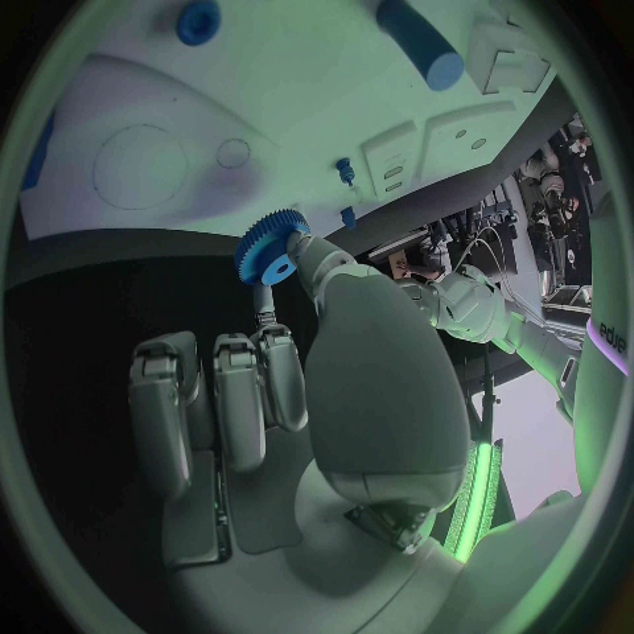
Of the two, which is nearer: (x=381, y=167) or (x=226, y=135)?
(x=226, y=135)

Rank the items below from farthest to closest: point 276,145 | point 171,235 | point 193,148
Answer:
1. point 171,235
2. point 276,145
3. point 193,148

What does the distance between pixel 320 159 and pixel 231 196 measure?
0.271 feet

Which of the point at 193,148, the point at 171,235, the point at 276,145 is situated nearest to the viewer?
the point at 193,148

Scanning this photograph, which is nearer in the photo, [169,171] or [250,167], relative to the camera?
[169,171]

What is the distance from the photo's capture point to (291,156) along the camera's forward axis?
4.75 inches

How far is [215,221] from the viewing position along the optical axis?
0.514 ft

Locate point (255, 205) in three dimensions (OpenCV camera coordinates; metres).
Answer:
(-0.058, -0.091, 0.164)

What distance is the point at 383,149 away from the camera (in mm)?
129

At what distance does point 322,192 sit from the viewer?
0.189 meters

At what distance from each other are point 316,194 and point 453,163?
0.197 m

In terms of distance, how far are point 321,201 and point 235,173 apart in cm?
12.0

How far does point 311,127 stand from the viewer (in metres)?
0.098

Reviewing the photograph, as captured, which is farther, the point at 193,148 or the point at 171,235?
the point at 171,235

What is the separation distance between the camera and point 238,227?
18.7 centimetres

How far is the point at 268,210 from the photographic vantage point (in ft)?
0.600

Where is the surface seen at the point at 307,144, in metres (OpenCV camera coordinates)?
(-0.004, -0.106, 0.113)

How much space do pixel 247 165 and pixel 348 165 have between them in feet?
0.305

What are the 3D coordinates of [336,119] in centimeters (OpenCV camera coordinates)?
(1.7, -11.2, 9.6)

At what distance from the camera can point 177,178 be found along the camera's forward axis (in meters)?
0.089

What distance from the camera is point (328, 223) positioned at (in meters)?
0.282

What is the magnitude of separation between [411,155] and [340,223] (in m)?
0.164

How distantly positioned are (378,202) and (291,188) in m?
0.168
